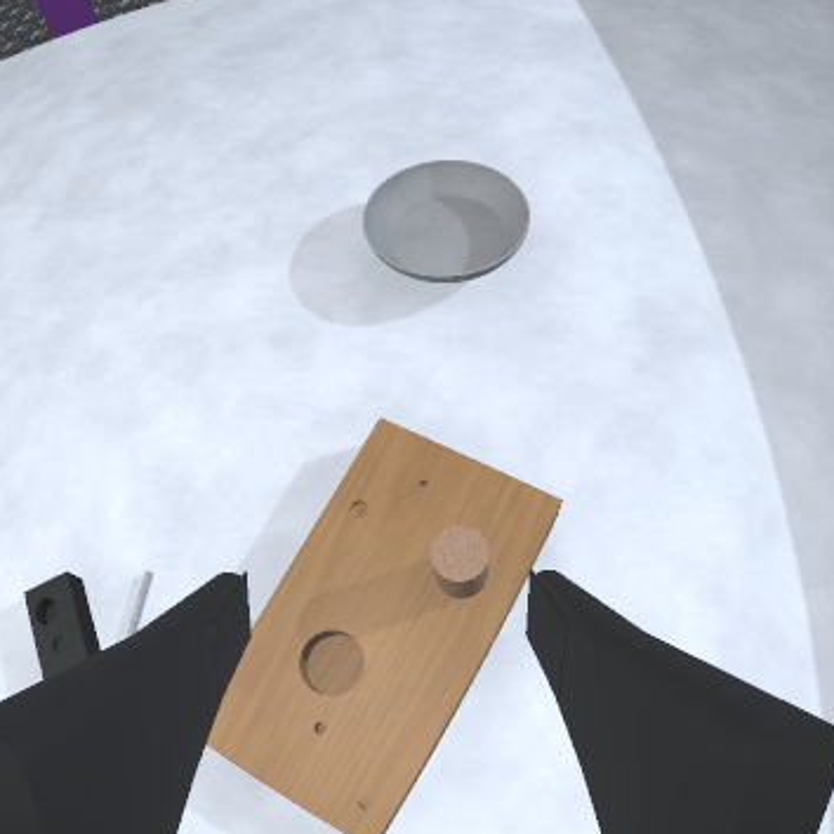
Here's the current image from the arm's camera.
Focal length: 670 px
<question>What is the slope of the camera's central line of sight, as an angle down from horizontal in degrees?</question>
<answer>62</answer>
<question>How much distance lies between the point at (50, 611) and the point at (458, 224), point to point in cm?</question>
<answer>36.2</answer>
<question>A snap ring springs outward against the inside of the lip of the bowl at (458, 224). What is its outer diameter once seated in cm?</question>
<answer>10.6</answer>
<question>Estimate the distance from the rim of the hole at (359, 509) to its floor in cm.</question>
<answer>0.3</answer>
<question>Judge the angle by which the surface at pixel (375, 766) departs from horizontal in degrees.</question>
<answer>0</answer>
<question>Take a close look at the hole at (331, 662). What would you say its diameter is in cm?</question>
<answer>3.2</answer>
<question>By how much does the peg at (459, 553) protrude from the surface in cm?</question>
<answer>3.5</answer>
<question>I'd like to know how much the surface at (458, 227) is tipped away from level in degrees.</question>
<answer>0</answer>
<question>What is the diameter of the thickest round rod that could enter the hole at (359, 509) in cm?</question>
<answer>1.0</answer>
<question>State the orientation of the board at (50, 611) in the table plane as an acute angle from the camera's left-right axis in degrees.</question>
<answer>65</answer>
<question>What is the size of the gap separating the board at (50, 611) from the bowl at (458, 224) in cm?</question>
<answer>26.9</answer>
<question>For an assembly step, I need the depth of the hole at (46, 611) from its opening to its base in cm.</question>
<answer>1.1</answer>
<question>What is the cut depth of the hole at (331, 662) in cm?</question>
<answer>1.5</answer>
